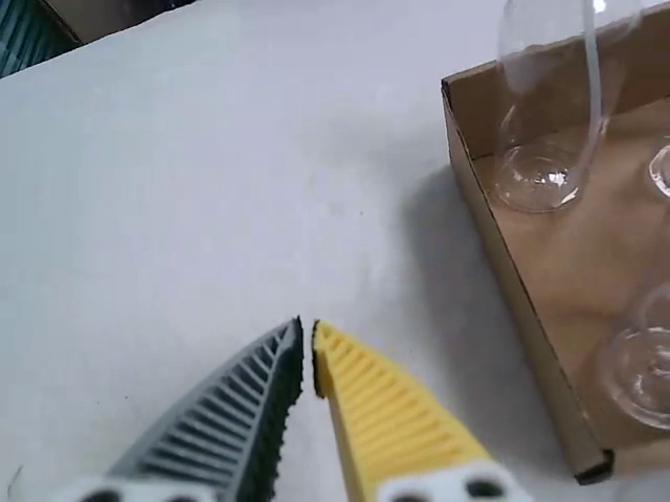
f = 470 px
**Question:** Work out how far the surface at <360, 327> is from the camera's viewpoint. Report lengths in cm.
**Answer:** approximately 20.0 centimeters

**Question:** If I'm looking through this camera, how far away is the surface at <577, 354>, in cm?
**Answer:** approximately 17.8 centimeters

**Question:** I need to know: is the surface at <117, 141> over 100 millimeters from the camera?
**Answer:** yes

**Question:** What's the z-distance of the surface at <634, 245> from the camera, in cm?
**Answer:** approximately 19.0 centimeters

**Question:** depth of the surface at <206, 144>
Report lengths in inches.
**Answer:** approximately 10.1 inches

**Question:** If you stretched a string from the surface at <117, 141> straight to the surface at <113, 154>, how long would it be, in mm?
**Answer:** approximately 8 millimeters

